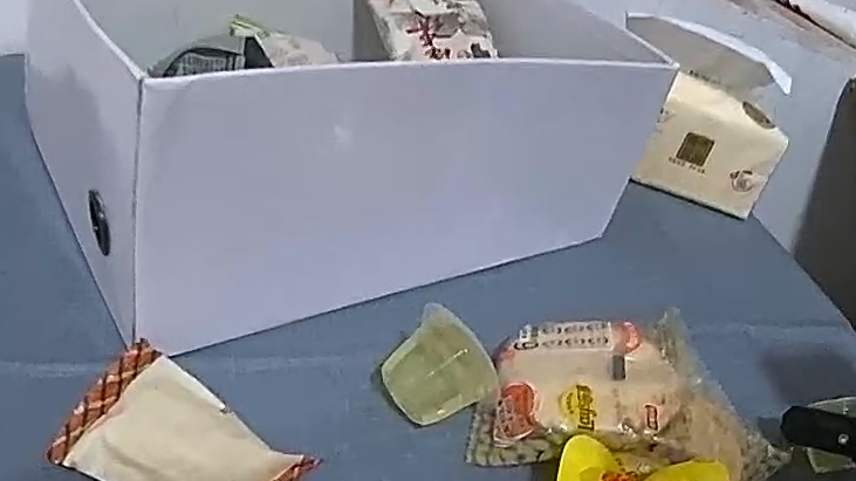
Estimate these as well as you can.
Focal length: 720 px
Sorting the image centre and the tissue pack at (716, 142) by x ascending, which comes first, the object or the centre?
the centre
To keep a tool well away from the small green jelly cup at (437, 370), on which side of the tissue pack at (716, 142) should it wait, right or left in the image?
right
